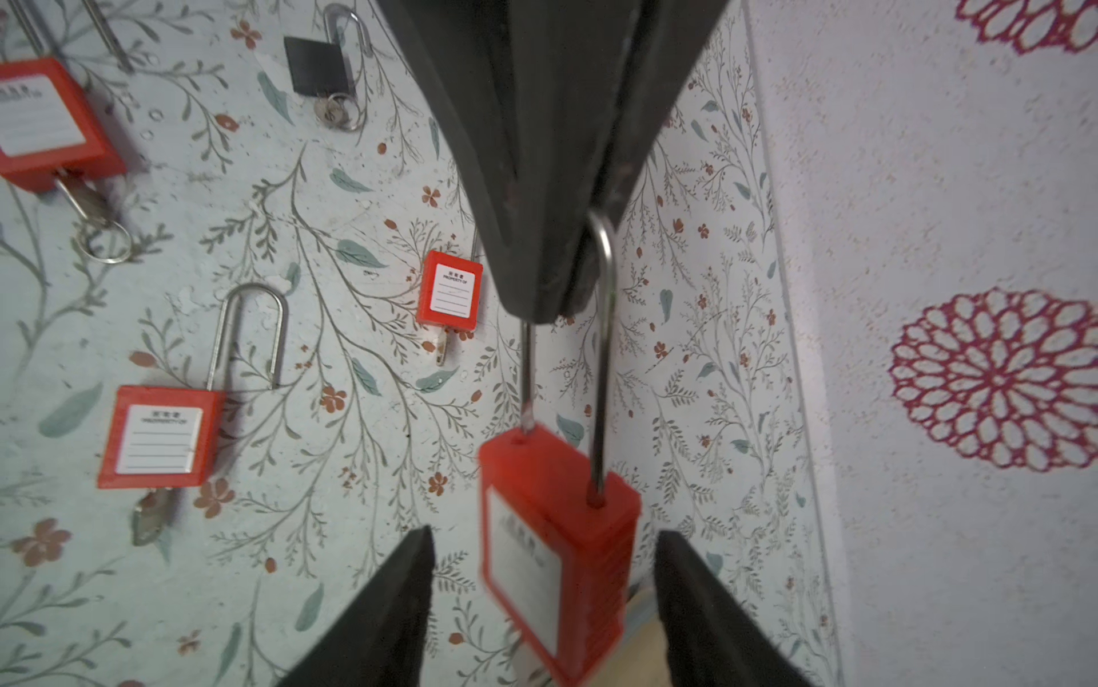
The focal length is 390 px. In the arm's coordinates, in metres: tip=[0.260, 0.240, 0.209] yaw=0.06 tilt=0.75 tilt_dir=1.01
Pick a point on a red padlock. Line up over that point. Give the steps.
Red padlock: at (558, 547)
Spot straight below the gripper: (541, 552)
Error right in the image ≈ -0.005 m (measured parallel to the ground, though from here the point appears right of the landing spot)
Error up in the image ≈ 0.007 m
Image right, in the arm's axes = (cos(yaw), sin(yaw)) = (cos(0.06), sin(0.06)) = (0.998, 0.060)
Image up, in the arm's axes = (-sin(yaw), cos(yaw)) = (-0.060, 0.998)
Move = error right × image right + error up × image up = -0.005 × (0.998, 0.060) + 0.007 × (-0.060, 0.998) = (-0.005, 0.007) m
Target = tip + move = (0.260, 0.240) + (-0.005, 0.007) = (0.255, 0.247) m
Distance to move = √((-0.005)² + 0.007²) = 0.009 m
Lined up before moving (within 0.02 m)? 0.009 < 0.02, so yes
